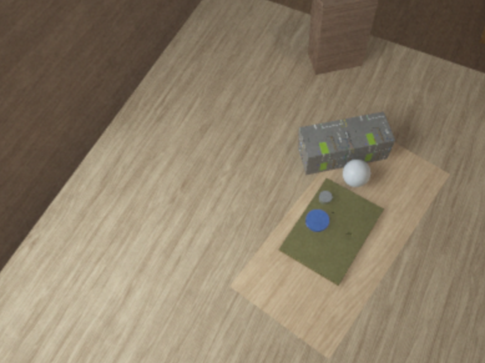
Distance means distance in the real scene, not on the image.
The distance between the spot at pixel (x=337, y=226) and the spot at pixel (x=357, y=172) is 114mm.
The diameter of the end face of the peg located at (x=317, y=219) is 47mm.
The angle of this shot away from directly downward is 29 degrees.
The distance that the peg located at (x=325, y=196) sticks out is 11mm.
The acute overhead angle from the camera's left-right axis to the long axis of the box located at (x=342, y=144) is 11 degrees.
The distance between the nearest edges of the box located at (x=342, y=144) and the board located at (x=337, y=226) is 20mm.
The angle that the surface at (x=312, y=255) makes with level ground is 0 degrees.
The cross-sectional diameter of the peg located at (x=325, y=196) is 26mm.
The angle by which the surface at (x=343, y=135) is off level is 0 degrees.
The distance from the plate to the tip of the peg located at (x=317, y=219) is 7mm.
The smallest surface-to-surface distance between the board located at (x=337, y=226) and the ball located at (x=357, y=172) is 9mm.
